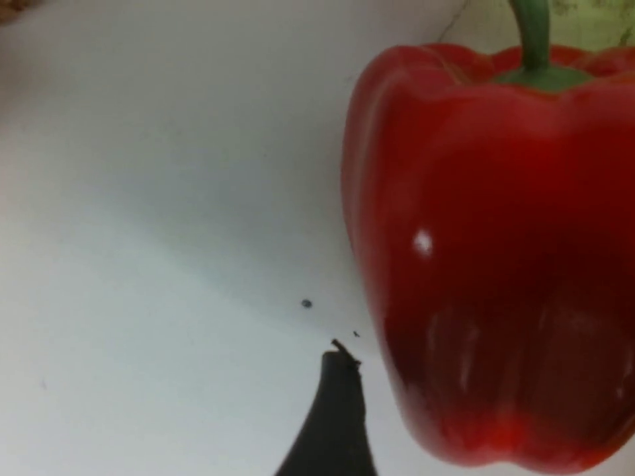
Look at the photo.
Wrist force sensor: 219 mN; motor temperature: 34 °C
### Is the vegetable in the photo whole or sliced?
It looks whole.

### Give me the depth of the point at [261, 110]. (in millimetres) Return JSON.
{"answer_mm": 163}

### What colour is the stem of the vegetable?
Green.

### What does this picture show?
A glossy red bell pepper with a green stem rests on a pale surface, with a dark, blurry pointed shape at the bottom edge.

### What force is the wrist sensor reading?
The wrist force sensor reads 219 mN.

